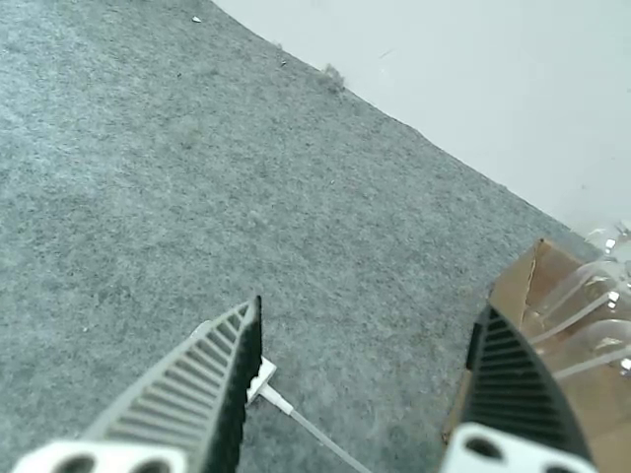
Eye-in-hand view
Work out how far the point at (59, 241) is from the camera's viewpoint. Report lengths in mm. 211 millimeters
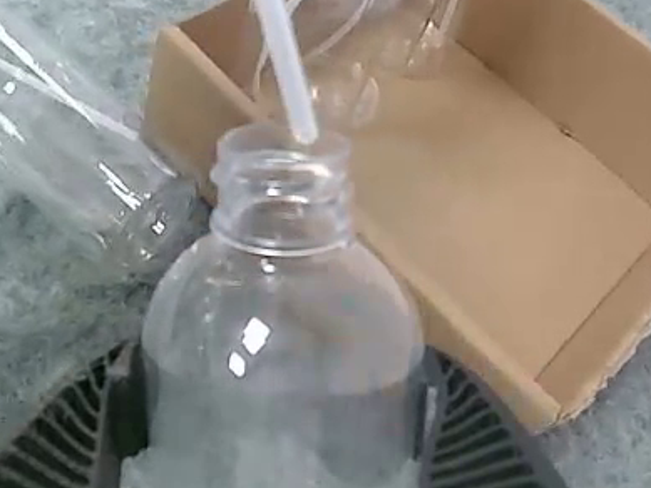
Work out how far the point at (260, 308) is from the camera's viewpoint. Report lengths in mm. 113 millimeters
